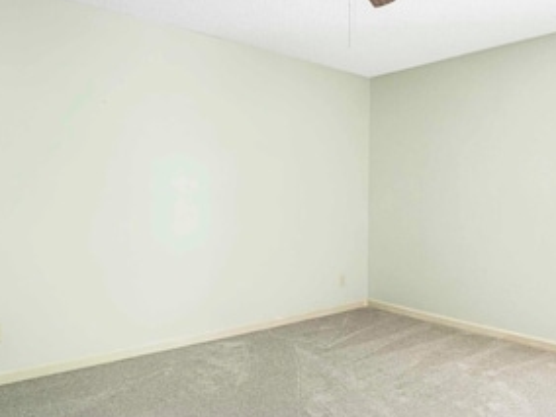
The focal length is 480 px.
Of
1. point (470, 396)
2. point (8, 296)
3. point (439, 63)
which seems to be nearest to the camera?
point (470, 396)

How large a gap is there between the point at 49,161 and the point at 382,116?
2996 mm

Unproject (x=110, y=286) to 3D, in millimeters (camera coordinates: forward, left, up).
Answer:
(3914, 1129, -562)

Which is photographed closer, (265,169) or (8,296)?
(8,296)

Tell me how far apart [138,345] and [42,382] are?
2.09ft

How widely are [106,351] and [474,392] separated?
261 cm

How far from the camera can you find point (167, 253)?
411cm

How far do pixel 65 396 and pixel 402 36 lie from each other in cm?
336

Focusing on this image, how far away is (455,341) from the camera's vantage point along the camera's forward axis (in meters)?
3.88

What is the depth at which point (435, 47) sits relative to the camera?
3973 millimetres

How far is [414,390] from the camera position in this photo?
295cm

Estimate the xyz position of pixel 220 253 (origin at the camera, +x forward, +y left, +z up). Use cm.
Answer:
(434, 42, -38)

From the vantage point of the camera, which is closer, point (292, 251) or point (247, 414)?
point (247, 414)

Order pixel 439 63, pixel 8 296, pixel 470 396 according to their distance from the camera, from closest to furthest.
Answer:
pixel 470 396
pixel 8 296
pixel 439 63

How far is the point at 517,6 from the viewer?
117 inches

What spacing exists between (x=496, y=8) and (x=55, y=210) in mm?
3301

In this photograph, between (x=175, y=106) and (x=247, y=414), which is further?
(x=175, y=106)

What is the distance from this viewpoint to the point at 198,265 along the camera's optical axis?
4248 mm

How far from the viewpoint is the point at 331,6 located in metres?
3.30

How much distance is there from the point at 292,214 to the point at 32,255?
2.03 m

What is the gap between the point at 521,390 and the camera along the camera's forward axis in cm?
281

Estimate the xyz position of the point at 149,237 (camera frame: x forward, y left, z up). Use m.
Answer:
(4.04, 0.90, -0.22)

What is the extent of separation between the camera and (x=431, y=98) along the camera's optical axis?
176 inches
